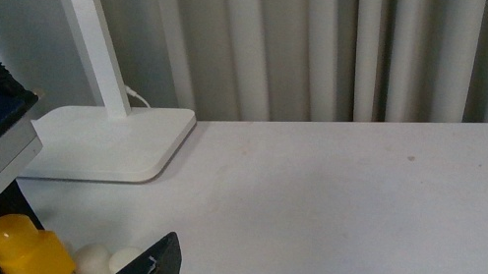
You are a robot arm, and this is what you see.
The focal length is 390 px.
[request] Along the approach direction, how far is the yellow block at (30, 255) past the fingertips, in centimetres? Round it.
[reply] Approx. 10 cm.
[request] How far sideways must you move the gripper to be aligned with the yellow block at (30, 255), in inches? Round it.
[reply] Around 7 in left.
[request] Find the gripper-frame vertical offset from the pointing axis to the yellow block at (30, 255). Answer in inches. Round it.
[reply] It's 4 in down.
